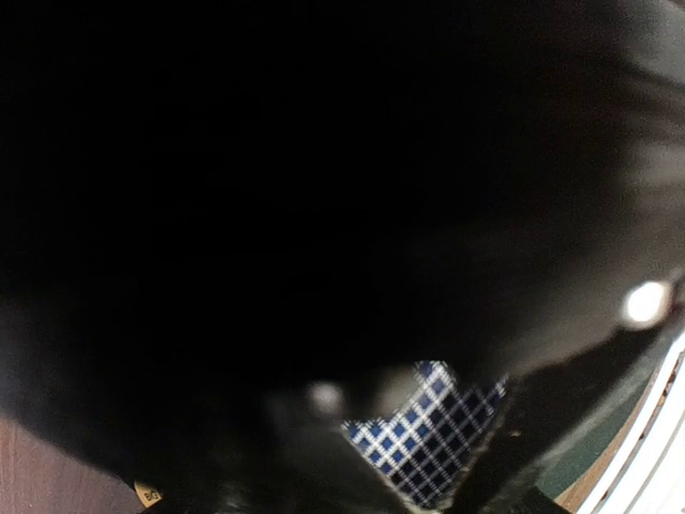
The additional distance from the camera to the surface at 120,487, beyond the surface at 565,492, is 31 mm.
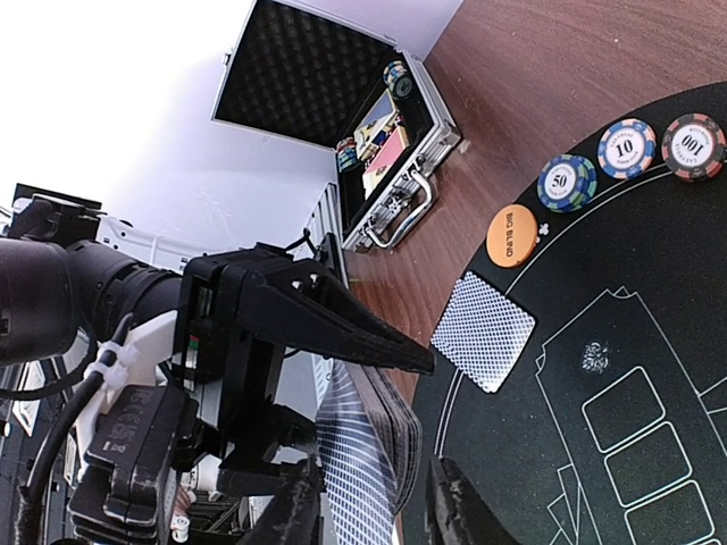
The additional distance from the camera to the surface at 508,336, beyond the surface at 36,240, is 93 mm.
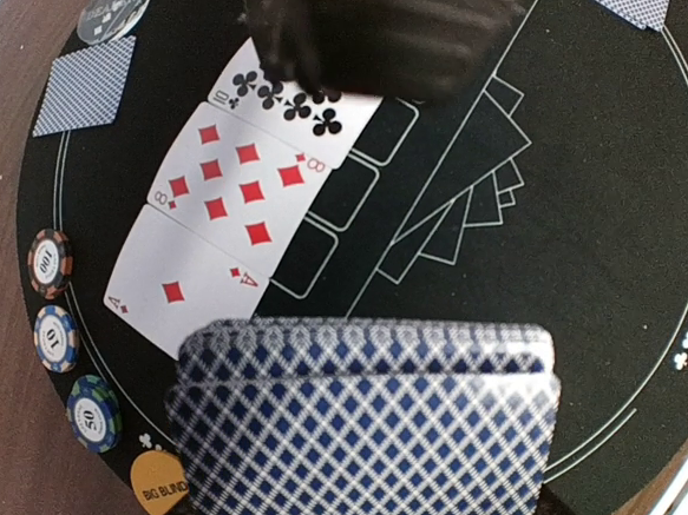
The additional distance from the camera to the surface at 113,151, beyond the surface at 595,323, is 46 mm.
